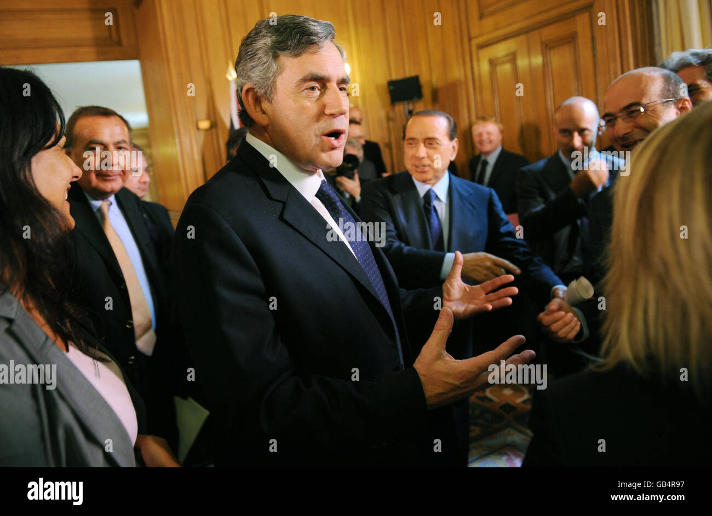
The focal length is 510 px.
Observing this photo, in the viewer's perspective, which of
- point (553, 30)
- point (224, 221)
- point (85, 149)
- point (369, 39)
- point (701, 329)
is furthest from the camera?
point (369, 39)

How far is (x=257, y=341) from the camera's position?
1067 mm

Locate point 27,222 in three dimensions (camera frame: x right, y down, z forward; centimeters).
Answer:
(-65, -7, 101)

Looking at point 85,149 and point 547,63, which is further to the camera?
point 547,63

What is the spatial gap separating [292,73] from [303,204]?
0.32 metres

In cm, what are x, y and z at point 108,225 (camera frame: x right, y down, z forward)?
(-101, -13, 209)

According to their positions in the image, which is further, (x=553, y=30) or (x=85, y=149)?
(x=553, y=30)

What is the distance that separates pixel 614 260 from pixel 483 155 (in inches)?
165

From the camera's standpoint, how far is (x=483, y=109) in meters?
5.45

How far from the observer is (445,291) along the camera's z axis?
5.15 ft

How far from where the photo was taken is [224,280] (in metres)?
1.05

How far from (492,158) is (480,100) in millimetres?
1044

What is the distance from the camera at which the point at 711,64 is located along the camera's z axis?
7.67 feet

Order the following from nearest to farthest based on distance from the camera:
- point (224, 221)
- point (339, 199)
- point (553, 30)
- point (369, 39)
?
point (224, 221) → point (339, 199) → point (553, 30) → point (369, 39)

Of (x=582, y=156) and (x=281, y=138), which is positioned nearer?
(x=281, y=138)

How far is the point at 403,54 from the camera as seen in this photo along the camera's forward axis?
5.73 metres

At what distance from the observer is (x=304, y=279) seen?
1.15 meters

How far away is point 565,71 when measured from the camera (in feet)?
14.9

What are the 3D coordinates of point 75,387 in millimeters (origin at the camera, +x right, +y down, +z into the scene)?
(-552, 256, 1009)

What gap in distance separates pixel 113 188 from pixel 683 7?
153 inches

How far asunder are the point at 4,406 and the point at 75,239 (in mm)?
1175

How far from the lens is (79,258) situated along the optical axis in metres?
1.89

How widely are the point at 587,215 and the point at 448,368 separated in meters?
1.86
